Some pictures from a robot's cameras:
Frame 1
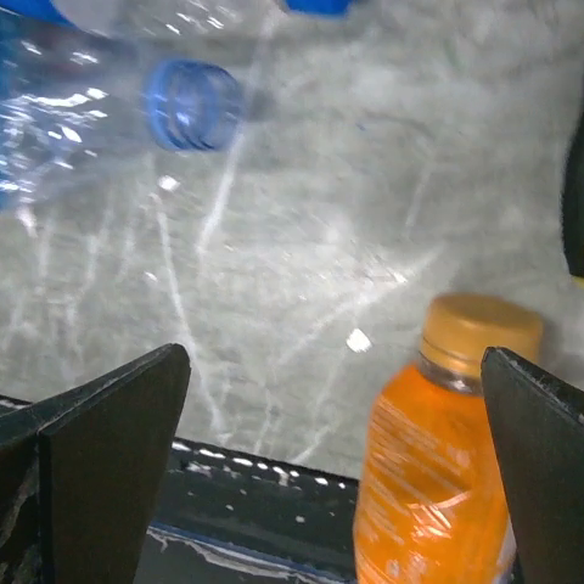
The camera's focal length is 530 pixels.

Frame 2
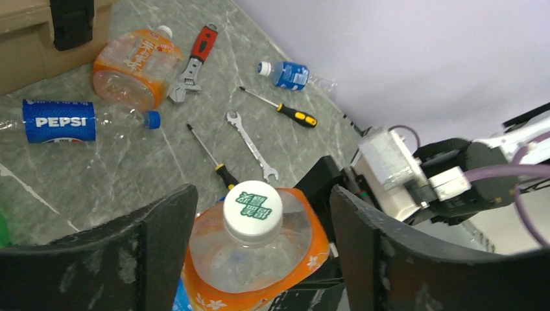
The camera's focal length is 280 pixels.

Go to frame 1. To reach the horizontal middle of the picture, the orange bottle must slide left.
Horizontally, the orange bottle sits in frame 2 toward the left.
